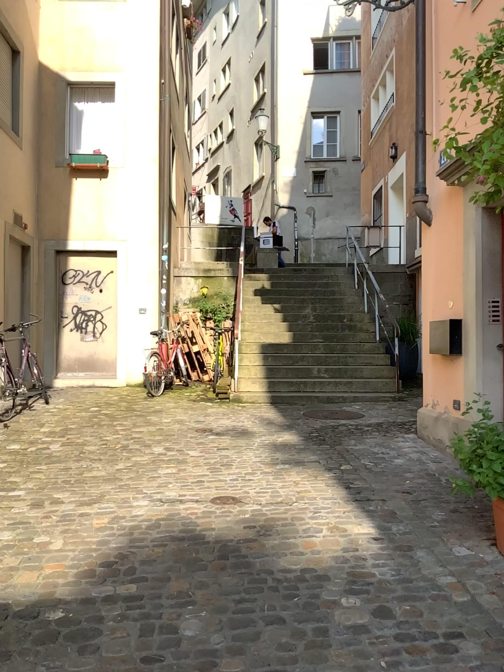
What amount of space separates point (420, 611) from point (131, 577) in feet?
4.23

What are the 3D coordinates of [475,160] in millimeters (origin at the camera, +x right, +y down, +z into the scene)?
(1118, -876, 2818)

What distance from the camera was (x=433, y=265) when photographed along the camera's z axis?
4.86 metres

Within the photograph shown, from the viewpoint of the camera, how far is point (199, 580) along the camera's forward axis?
2561 mm

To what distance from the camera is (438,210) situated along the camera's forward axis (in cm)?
468

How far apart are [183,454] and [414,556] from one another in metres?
2.35

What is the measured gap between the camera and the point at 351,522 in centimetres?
319

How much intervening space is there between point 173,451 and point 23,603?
236cm

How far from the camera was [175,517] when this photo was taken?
3.33 m

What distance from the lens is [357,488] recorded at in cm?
376

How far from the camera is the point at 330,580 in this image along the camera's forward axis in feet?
8.32

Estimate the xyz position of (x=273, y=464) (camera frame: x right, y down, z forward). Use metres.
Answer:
(0.15, 1.01, 4.34)

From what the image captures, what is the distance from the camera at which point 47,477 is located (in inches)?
161

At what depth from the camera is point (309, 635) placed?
7.00 ft

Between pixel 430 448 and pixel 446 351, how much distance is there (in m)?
0.82

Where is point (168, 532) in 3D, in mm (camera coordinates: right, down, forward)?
(-472, 1103, 3104)

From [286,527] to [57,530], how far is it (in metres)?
1.29
